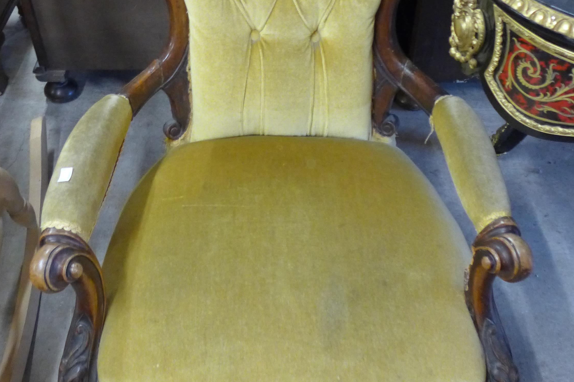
What's the distance from my viewpoint to the chair seat cushion?
approximately 1.2 m
what is distance of the gilt scroll ornament at (467, 24) to the camera
approximately 1.4 m
Which one is farther, camera-wise: the spot at pixel (556, 197) or the spot at pixel (299, 149)?
the spot at pixel (556, 197)
Please report the distance between the lens and the padded arm rest at (86, 167).
approximately 1.2 m
Please compute the straight-line distance between the chair seat cushion at (287, 290) and the padded arm rest at (86, 167).
approximately 0.4 m
Depth estimate for the spot at pixel (241, 57), please.
approximately 1.5 m
